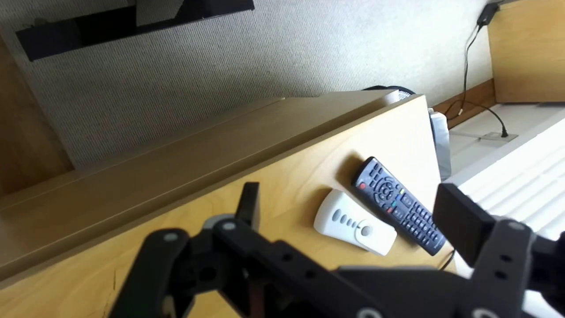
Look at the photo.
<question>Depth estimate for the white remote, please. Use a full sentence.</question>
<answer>The camera sees the white remote at a depth of 41.7 centimetres.</answer>
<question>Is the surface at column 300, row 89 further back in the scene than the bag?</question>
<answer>This photo doesn't show any bag.</answer>
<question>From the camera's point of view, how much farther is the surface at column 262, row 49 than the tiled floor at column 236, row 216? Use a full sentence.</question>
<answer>This image doesn't seem to have a tiled floor in it.</answer>
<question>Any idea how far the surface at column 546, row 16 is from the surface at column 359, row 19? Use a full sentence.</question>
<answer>Measured point to point, the surface at column 546, row 16 and the surface at column 359, row 19 are 78.7 centimetres apart.</answer>
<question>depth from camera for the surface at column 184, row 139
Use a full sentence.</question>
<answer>The distance between the camera and the surface at column 184, row 139 comes out to 78.9 centimetres.</answer>
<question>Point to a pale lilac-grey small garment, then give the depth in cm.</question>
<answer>I don't see a pale lilac-grey small garment.</answer>
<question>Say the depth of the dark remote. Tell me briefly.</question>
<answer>The dark remote sits 45.2 centimetres from the camera.</answer>
